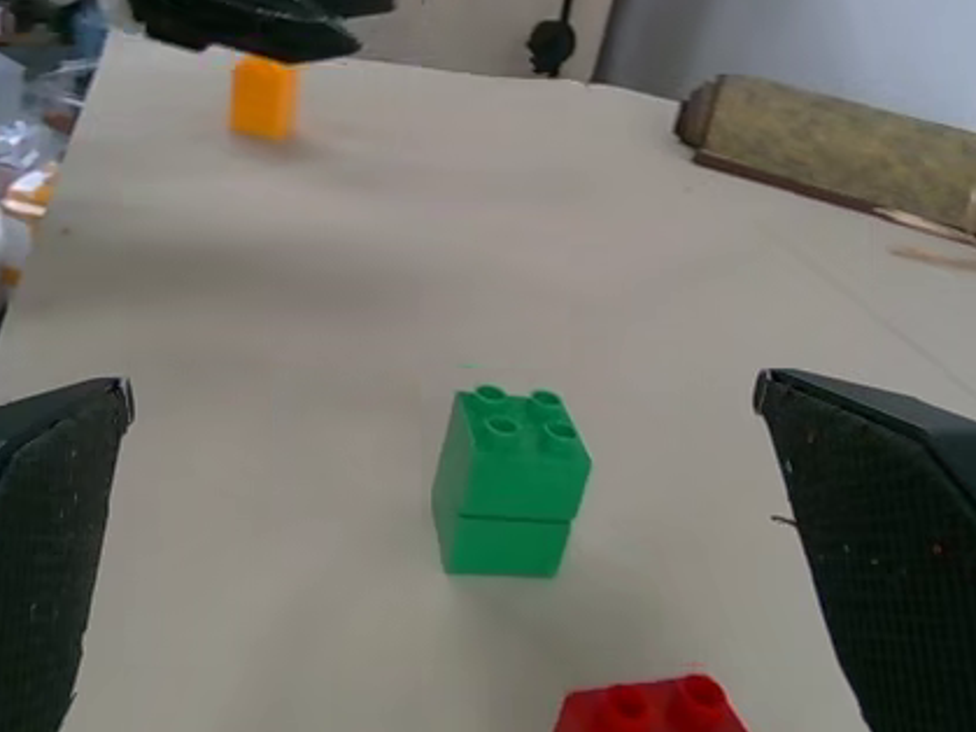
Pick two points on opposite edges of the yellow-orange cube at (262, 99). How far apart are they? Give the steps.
Real size ≈ 3.9 cm
Edge pixels: (229, 98), (296, 101)
Size in the image = sqrt((296 - 229)^2 + (101 - 98)^2) = 67 px
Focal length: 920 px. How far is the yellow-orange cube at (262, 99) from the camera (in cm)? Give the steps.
Depth = focal length * real size / size in the image = 920 * 3.9 / 67 = 53.6 cm
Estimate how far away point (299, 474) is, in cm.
26.6
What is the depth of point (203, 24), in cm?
36.2
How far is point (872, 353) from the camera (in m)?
0.409
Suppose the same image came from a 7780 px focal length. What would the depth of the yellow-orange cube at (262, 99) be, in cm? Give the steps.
Depth = focal length * real size / size in the image = 7780 * 3.9 / 67 = 452.9 cm
